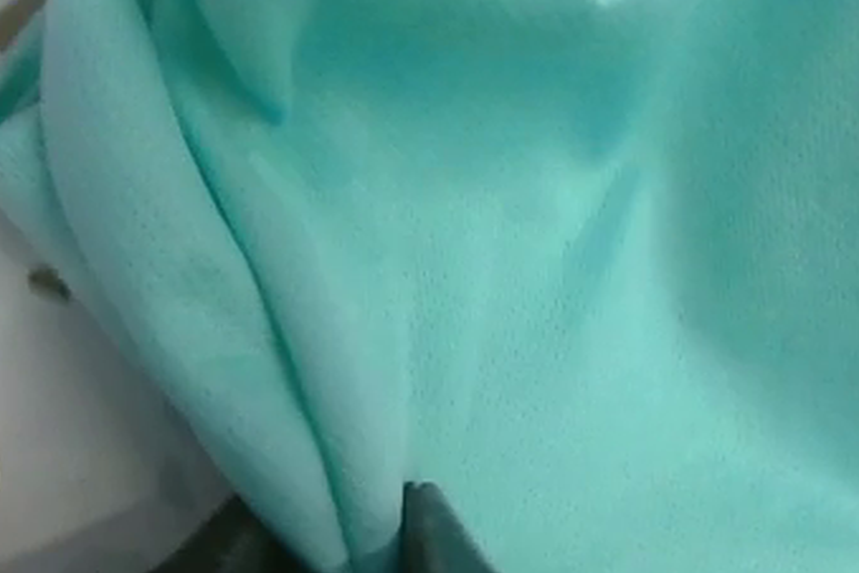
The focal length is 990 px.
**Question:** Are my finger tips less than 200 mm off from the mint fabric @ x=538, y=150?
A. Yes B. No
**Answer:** A.

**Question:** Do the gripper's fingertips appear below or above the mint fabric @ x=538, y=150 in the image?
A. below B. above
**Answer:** A.

